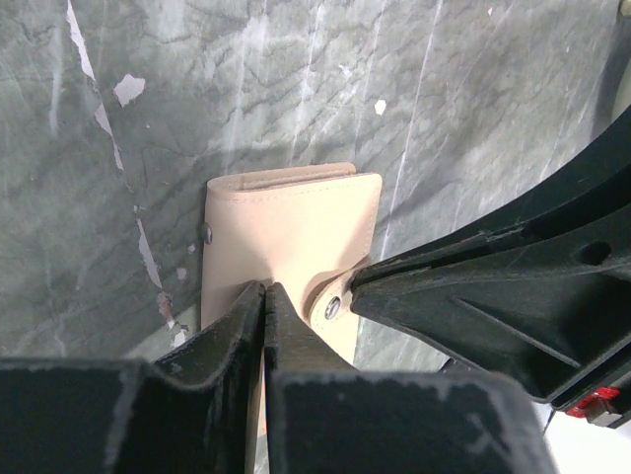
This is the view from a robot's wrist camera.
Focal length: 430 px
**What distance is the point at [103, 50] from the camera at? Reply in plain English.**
The distance between the camera and the point at [103, 50] comes out to 4.0 inches.

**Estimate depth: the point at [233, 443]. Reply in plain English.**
From the look of it, the point at [233, 443] is 2.8 inches from the camera.

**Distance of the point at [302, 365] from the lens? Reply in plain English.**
Along the camera's viewing axis, the point at [302, 365] is 3.1 inches out.

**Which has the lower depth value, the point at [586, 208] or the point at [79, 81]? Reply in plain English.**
Of the point at [586, 208] and the point at [79, 81], the lower depth value goes to the point at [79, 81].

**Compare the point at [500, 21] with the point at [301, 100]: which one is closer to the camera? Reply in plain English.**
In the comparison between the point at [500, 21] and the point at [301, 100], the closer to the camera is the point at [301, 100].

